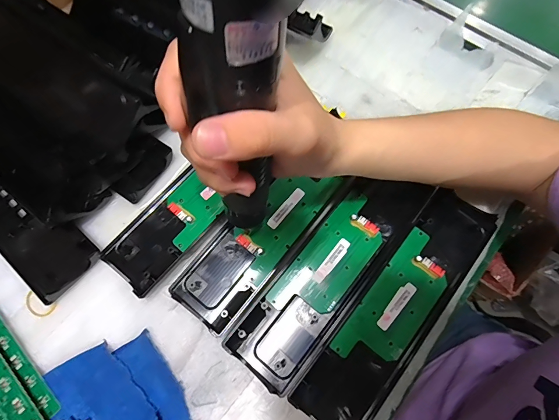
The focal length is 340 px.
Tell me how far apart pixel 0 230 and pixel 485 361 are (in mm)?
540

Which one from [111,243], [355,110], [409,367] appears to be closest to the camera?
[409,367]

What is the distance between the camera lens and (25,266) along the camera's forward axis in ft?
1.097

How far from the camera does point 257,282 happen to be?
32.1 cm

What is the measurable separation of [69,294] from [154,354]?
0.345 ft

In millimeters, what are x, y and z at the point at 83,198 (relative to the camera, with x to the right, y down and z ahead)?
(-189, -11, 332)

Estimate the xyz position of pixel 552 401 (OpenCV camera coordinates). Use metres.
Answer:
(0.179, 0.125, 0.226)

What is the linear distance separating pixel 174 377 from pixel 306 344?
0.397 ft

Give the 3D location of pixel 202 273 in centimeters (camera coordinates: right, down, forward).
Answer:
(-7.3, 6.1, 33.0)

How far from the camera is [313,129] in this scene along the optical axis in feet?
0.554

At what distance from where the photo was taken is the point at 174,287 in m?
0.327

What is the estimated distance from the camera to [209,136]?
147 mm

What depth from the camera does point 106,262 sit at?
32.5 centimetres

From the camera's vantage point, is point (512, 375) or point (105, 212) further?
point (105, 212)

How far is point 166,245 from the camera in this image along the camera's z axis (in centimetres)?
34.2

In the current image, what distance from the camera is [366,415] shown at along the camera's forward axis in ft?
0.953

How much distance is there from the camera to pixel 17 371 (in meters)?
0.303

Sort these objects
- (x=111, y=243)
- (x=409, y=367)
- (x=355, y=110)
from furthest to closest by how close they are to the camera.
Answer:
(x=355, y=110)
(x=111, y=243)
(x=409, y=367)

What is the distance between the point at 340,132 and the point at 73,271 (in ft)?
0.934

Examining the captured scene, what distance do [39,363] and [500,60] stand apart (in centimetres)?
57.5

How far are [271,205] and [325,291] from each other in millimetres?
98

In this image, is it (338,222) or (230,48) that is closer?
(230,48)

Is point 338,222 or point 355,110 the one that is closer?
point 338,222
